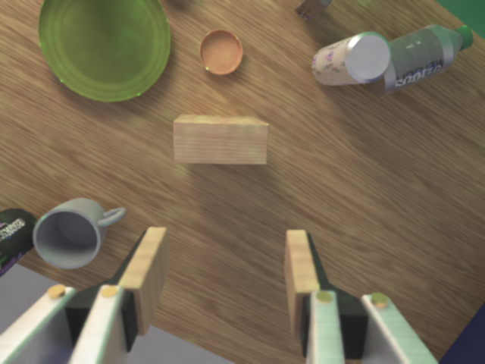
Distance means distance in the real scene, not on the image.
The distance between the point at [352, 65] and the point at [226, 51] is 18.5cm.
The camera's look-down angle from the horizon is 76°.
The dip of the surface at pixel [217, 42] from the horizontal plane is 0°.
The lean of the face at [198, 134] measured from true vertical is 90°.
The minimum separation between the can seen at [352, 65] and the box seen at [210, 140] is 10.4cm.
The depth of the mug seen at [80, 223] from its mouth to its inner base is 6.3cm.
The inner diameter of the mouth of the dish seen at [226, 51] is 5.5cm.
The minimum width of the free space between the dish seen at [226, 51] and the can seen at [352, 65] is 9.9cm.
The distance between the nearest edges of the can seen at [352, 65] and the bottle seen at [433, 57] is 1.6cm.
